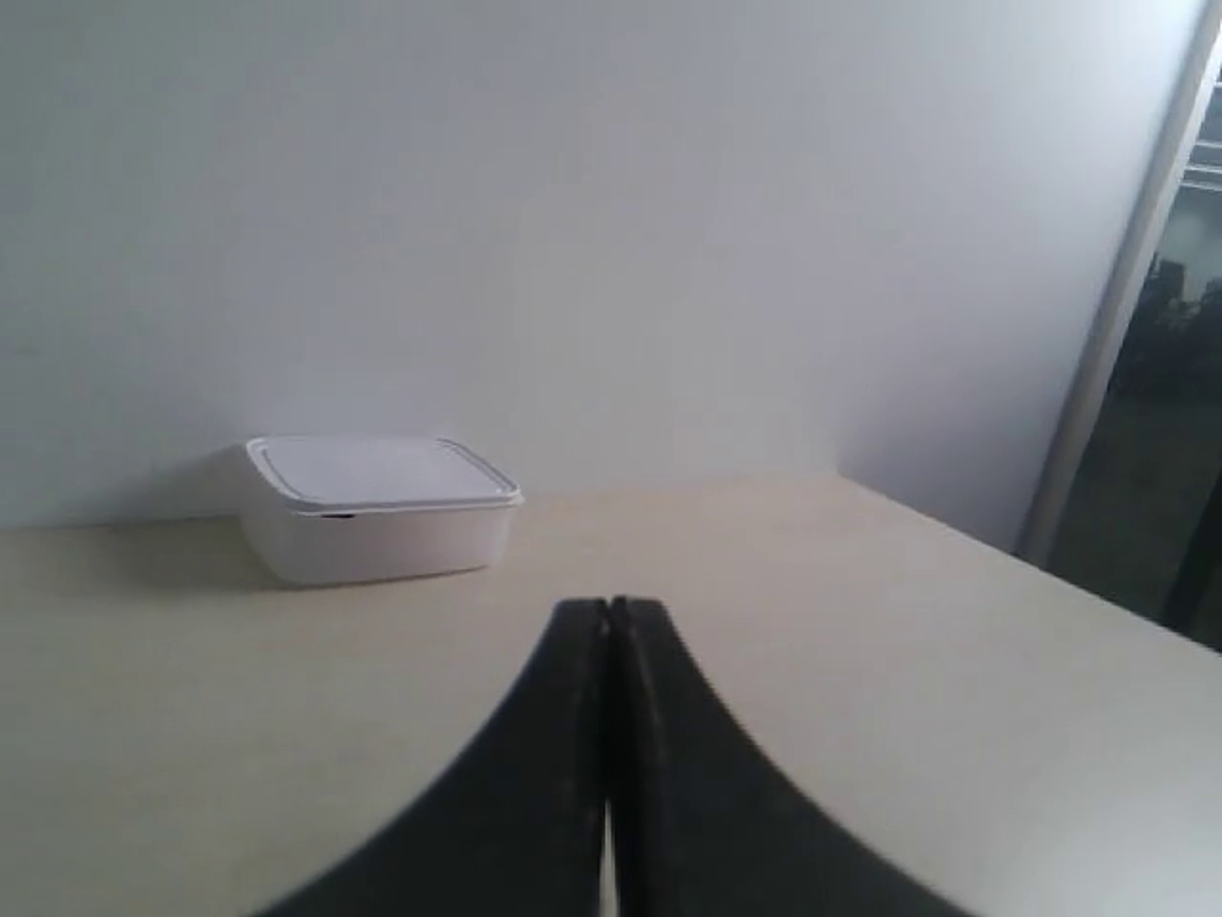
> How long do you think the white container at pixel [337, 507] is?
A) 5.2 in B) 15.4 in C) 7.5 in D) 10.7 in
C) 7.5 in
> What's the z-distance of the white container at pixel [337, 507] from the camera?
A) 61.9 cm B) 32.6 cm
A) 61.9 cm
